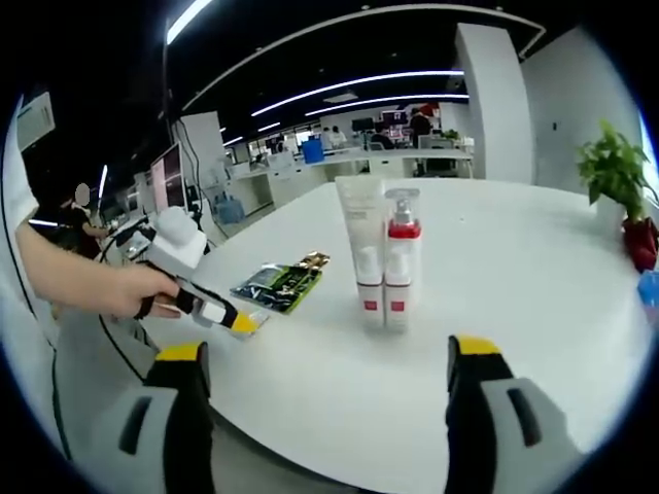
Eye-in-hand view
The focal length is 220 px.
Relative to the camera, the point at x=421, y=156 is deeper than the point at x=389, y=411 by 6.5 feet.
Between the point at x=276, y=192 and the red-banded pump bottle located at x=400, y=257, the one closer to the camera is the red-banded pump bottle located at x=400, y=257.
Of the point at x=350, y=169 and the point at x=183, y=251, the shallower in depth is the point at x=183, y=251.
The distance between the lens and the point at x=420, y=119 is 10.6 feet.
The z-distance from the camera to the point at x=274, y=182 is 9.8 feet.
